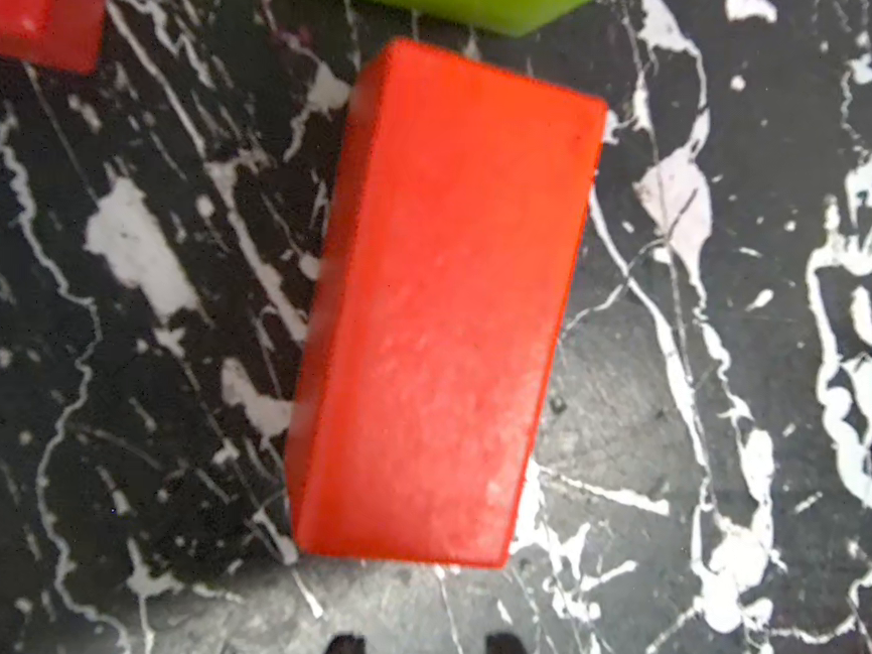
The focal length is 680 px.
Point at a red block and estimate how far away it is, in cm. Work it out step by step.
Pixel: (466, 167)
Edges: (388, 558), (487, 67)
Size in pixels = √((487 - 388)² + (558 - 67)²) = 501 px
Real size ≈ 5.6 cm
Distance = focal length × real size / size in pixels = 680 × 5.6 / 501 = 7.6 cm
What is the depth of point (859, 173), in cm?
12.9
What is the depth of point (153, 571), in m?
0.106
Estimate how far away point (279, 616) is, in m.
0.113
